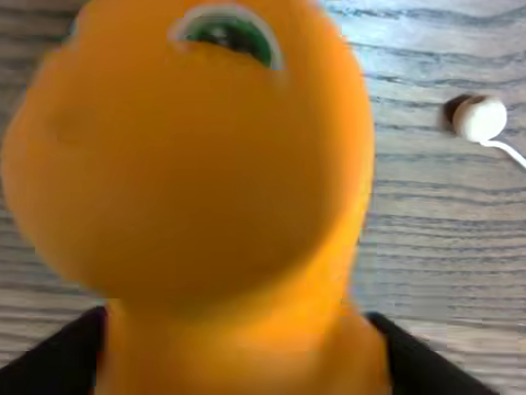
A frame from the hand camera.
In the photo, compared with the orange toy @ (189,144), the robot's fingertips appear lower.
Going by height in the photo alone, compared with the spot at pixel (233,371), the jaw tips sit higher.
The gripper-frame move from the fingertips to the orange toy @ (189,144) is 0.7 cm to the left, 5.6 cm up and 1.8 cm back.
